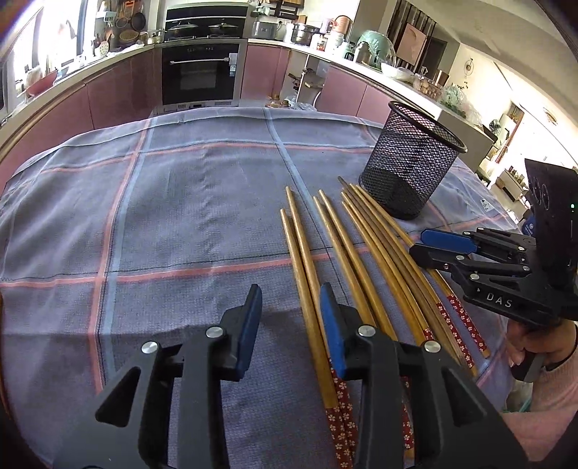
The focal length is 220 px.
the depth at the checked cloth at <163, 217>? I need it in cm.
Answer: 15.1 centimeters.
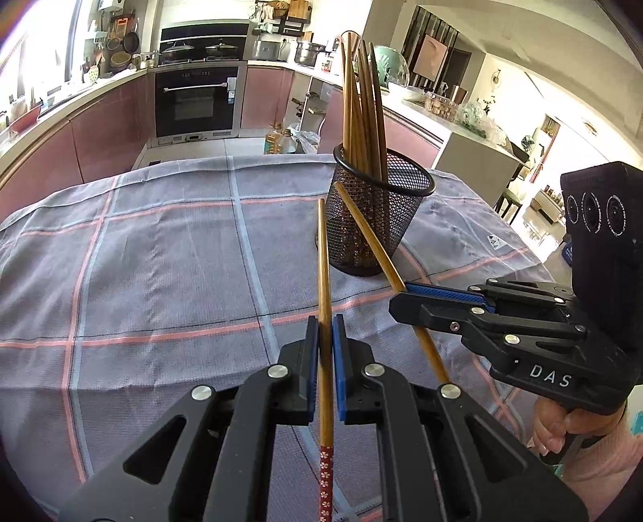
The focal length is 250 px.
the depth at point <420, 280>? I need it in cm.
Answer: 24.0 centimeters.
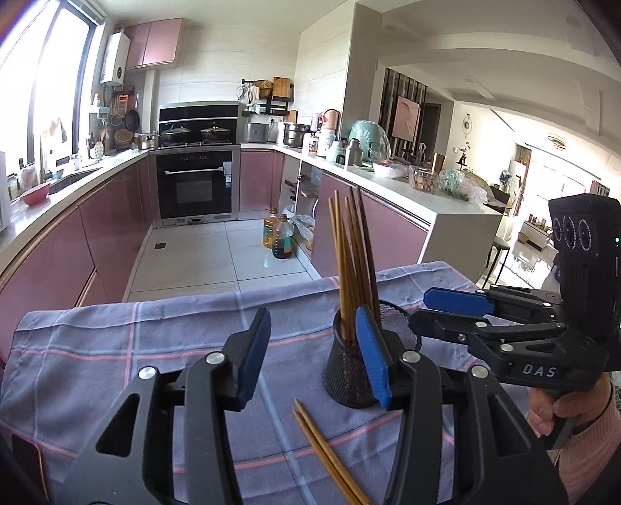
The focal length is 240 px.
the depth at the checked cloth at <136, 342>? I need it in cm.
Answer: 24.0 centimeters.
